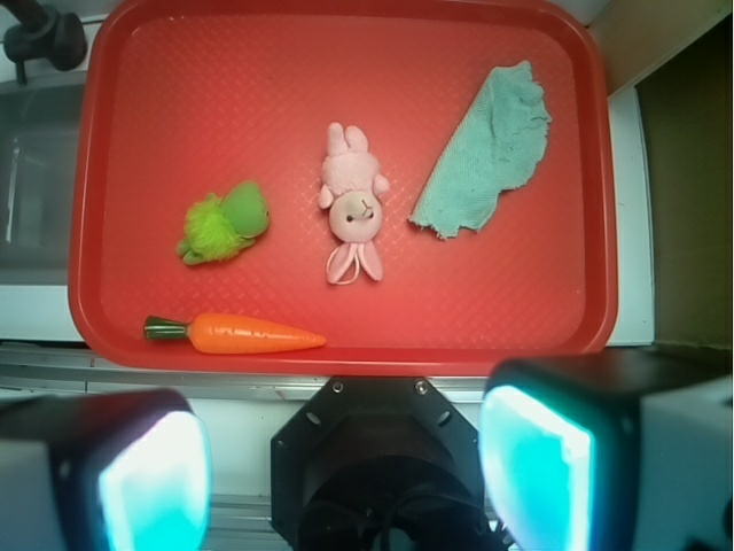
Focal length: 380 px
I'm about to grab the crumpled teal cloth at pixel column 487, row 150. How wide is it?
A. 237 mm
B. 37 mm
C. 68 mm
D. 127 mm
C
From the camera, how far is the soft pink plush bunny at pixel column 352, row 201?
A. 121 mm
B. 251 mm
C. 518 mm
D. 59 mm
B
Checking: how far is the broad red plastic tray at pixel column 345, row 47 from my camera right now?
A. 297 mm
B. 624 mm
A
